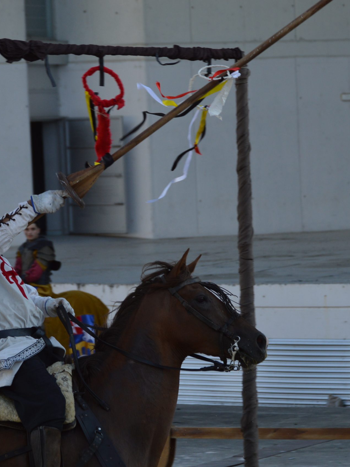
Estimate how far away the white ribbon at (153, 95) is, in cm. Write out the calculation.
Opposite edges: (136, 85), (166, 105)
Actual span ~ 20.6 cm
Apparent span = sqrt((166 - 136)**2 + (105 - 85)**2) = 36 px
Focal length ~ 1560 px
Depth = focal length * actual span / apparent span = 1560 * 20.6 / 36 = 892.7 cm
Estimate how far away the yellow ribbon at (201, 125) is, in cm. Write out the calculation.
Opposite edges: (206, 109), (196, 144)
Actual span ~ 23.7 cm
Apparent span = sqrt((206 - 196)**2 + (144 - 109)**2) = 36 px
Depth = focal length * actual span / apparent span = 1560 * 23.7 / 36 = 1027.0 cm
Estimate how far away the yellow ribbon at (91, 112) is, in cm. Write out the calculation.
Opposite edges: (87, 91), (96, 140)
Actual span ~ 28.9 cm
Apparent span = sqrt((96 - 87)**2 + (140 - 91)**2) = 50 px
Depth = focal length * actual span / apparent span = 1560 * 28.9 / 50 = 901.7 cm
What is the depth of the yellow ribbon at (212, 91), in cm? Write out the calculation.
Opposite edges: (162, 103), (225, 83)
Actual span ~ 40.0 cm
Apparent span = sqrt((225 - 162)**2 + (103 - 83)**2) = 66 px
Depth = focal length * actual span / apparent span = 1560 * 40.0 / 66 = 945.5 cm
